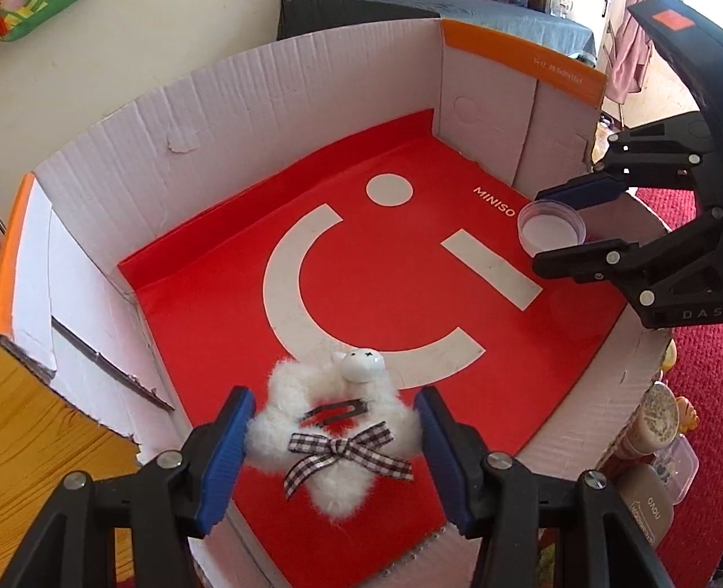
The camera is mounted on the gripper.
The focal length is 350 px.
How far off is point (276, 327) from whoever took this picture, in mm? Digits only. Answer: 172
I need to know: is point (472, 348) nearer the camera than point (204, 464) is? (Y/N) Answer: N.
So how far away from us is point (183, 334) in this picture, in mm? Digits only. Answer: 169
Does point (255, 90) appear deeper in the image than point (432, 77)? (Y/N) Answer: N.
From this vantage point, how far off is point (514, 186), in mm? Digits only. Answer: 237
